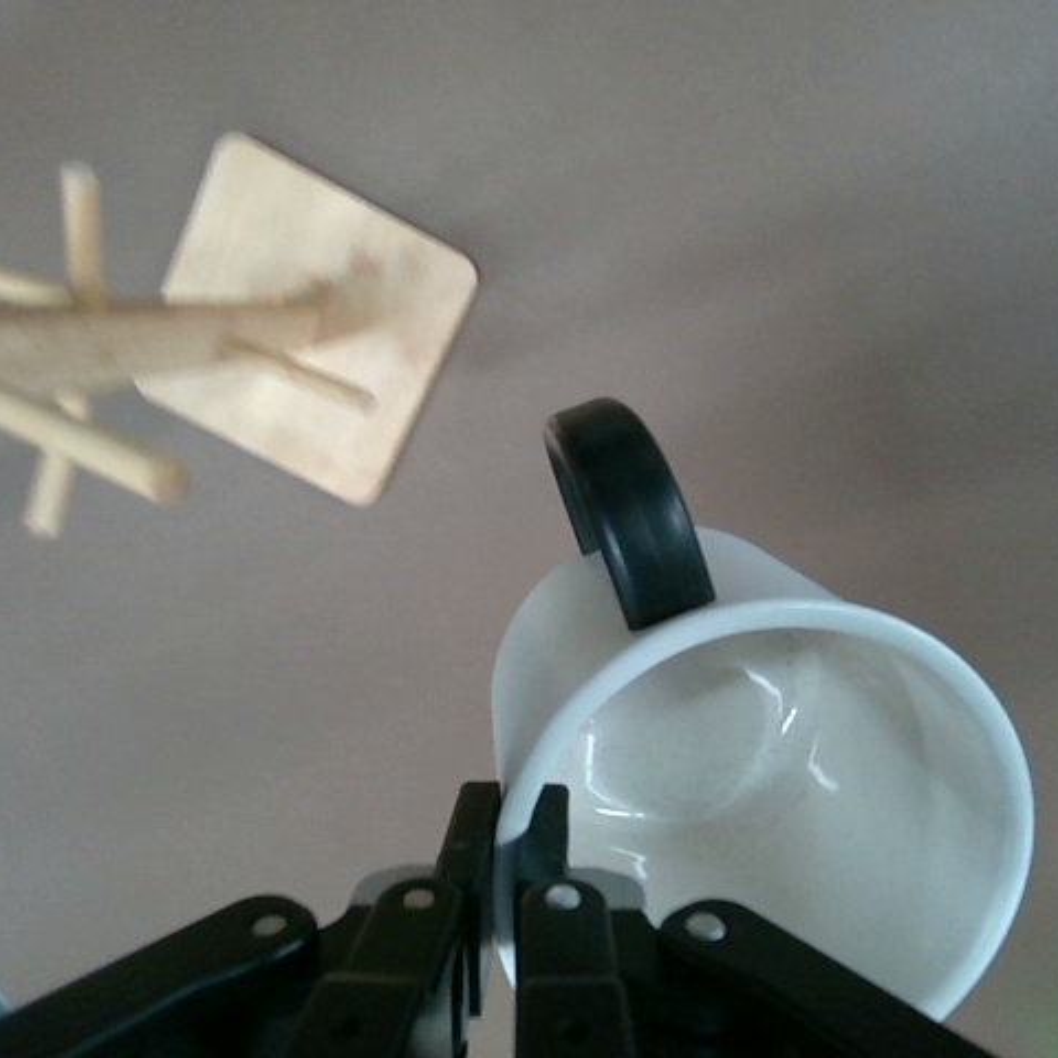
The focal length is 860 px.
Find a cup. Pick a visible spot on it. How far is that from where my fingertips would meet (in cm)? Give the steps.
Where the fingertips would meet: pixel (511, 861), depth ≈ 16.4 cm
Cup: pixel (765, 743), depth ≈ 21.7 cm
Ahead = object depth − fingertip depth = 21.7 − 16.4 = 5.3 cm
Right of the fingertips ≈ 6.1 cm
Down from the fingertips ≈ -1.0 cm
Distance = √(ahead² + right² + down²) = √(5.3² + 6.1² + (-1.0)²) = 8.1 cm
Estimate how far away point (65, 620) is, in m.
0.56
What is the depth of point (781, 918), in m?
0.20
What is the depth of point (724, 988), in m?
0.10
